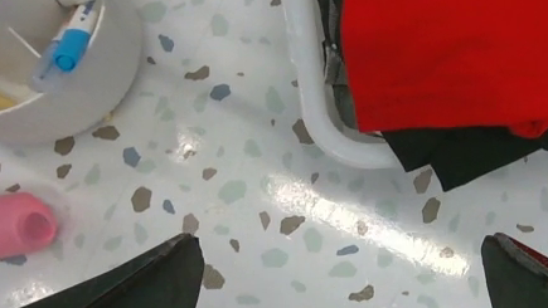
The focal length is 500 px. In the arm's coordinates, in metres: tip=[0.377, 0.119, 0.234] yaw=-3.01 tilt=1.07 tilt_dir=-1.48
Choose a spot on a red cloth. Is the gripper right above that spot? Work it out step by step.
Red cloth: pixel (524, 1)
Going straight down, the gripper lands at: (321, 265)
Gap right in the image ≈ 0.089 m
Gap up in the image ≈ 0.116 m
Image right, in the arm's axes = (cos(yaw), sin(yaw)) = (cos(-3.01), sin(-3.01)) = (-0.991, -0.131)
Image up, in the arm's axes = (-sin(yaw), cos(yaw)) = (0.131, -0.991)
Move = gap right * image right + gap up * image up = 0.089 * (-0.991, -0.131) + 0.116 * (0.131, -0.991) = (-0.073, -0.127) m
Goal = tip + move = (0.377, 0.119) + (-0.073, -0.127) = (0.304, -0.008) m
Distance to move = sqrt((-0.073)^2 + (-0.127)^2) = 0.146 m
Lined up (within 0.02 m)? 0.146 >= 0.02, so no
